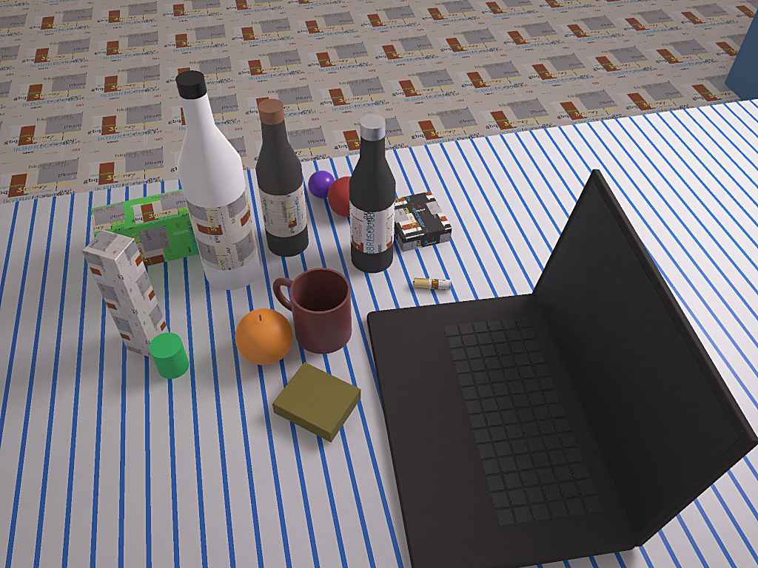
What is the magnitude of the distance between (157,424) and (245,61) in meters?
2.11

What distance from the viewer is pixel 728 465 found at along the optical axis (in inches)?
21.64

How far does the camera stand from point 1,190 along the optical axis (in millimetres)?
2065

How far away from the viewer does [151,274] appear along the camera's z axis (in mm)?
928

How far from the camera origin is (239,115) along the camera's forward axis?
234.8 centimetres

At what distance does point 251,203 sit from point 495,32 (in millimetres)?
2071

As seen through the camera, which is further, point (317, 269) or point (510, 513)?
point (317, 269)

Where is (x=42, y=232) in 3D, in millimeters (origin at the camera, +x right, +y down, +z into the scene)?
(-496, -76, 981)

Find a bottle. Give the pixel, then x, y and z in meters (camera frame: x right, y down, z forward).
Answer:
(280,185), at (-0.126, -0.127, 0.855)

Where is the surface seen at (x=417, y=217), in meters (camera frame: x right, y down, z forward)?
(0.057, -0.097, 0.970)

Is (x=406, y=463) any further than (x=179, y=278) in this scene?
No

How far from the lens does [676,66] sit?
8.525ft

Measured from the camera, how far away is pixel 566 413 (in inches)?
30.47

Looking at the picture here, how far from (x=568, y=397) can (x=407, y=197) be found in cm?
38.3

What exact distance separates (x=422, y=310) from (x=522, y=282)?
15.6cm

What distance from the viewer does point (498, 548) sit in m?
0.67

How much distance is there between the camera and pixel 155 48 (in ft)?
8.68

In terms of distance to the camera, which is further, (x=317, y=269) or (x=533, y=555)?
(x=317, y=269)
